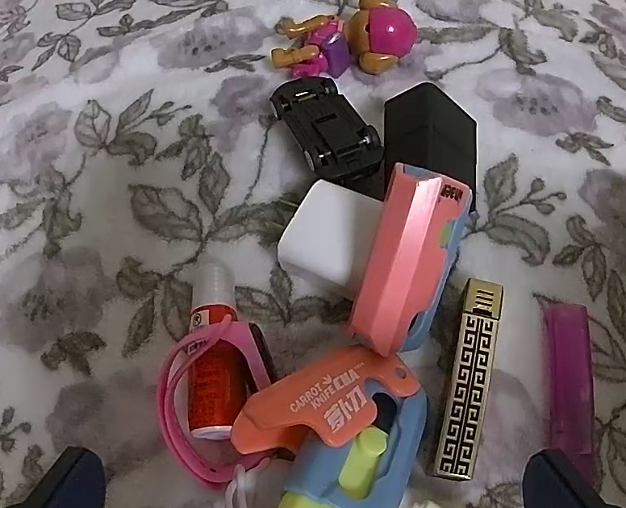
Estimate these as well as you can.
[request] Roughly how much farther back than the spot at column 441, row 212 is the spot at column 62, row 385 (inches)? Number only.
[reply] 1.3
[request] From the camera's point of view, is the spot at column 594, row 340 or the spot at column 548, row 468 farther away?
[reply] spot at column 594, row 340
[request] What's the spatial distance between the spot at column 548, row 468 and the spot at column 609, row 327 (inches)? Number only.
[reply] 5.5
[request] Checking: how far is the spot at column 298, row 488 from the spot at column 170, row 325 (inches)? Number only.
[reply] 4.3
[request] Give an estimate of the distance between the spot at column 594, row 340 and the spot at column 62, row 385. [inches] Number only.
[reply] 9.9
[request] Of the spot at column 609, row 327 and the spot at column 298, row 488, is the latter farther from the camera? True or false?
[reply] false
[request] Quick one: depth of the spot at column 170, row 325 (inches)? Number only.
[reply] 8.7
